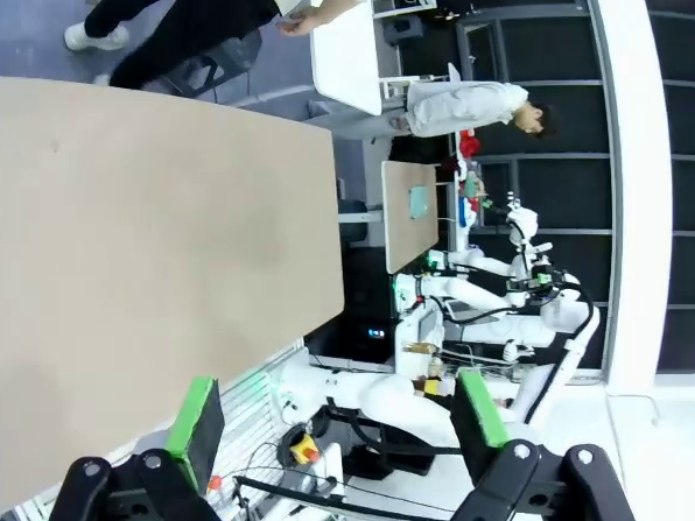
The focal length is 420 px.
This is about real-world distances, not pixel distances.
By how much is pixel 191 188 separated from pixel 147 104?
7.32 inches

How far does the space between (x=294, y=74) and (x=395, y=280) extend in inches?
64.52

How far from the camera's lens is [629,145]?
11.921ft

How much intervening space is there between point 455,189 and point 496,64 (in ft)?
5.773

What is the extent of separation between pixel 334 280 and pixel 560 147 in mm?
4068

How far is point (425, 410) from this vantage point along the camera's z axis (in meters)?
1.100

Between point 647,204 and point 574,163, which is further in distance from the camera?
point 574,163

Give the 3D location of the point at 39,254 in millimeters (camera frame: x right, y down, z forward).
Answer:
(-431, -10, 482)

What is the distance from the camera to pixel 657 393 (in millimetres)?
3675

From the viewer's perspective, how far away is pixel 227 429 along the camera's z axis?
1055mm

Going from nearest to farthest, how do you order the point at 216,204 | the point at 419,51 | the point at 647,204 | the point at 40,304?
the point at 40,304, the point at 216,204, the point at 647,204, the point at 419,51

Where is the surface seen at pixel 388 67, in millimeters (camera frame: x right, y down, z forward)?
(486, -2232, 4526)

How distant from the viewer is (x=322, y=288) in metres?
1.263

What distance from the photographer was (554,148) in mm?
4318

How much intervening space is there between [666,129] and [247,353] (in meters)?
4.634

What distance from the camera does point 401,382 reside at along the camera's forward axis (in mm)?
1151

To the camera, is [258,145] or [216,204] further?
[258,145]

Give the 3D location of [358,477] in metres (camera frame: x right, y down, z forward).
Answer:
(0.102, 1.823, 3.244)

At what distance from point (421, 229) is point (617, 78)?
3.030 meters

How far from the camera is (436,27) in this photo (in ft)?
14.956

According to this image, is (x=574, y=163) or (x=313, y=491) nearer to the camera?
(x=313, y=491)

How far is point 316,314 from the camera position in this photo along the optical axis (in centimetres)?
123.2

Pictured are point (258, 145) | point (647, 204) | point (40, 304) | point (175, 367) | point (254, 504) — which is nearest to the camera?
point (40, 304)
